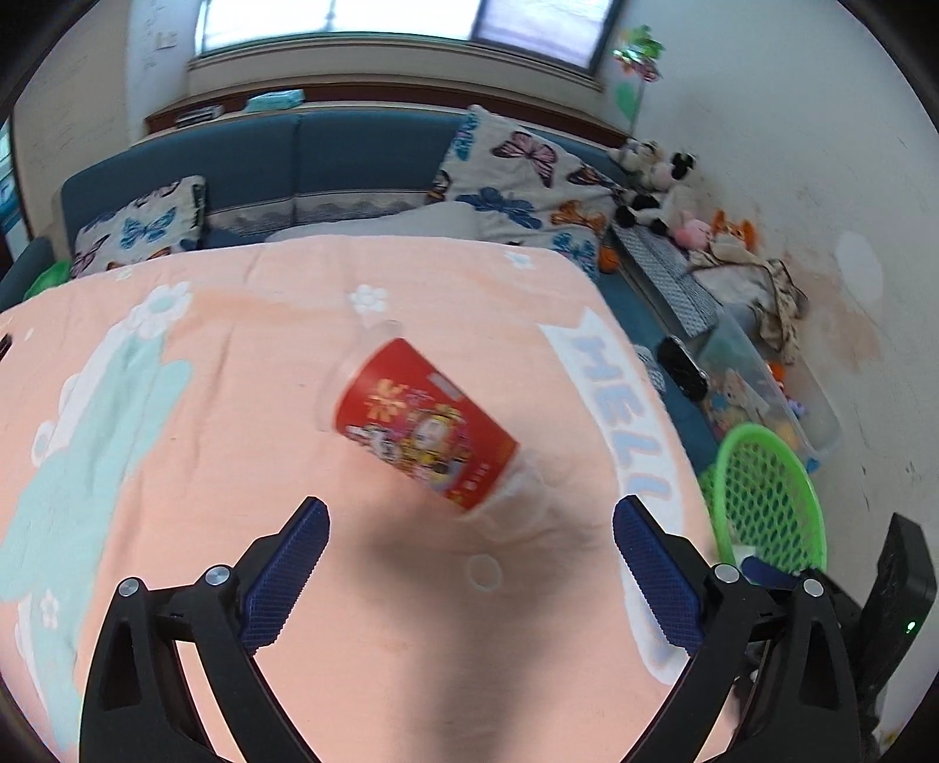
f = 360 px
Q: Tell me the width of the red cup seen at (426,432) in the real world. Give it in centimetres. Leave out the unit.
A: 6.3
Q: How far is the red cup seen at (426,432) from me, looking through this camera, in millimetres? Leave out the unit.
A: 203
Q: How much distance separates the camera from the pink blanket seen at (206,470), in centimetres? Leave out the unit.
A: 21.2
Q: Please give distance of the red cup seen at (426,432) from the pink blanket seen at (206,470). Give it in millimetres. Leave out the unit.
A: 174
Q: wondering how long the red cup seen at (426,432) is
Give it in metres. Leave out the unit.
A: 0.103
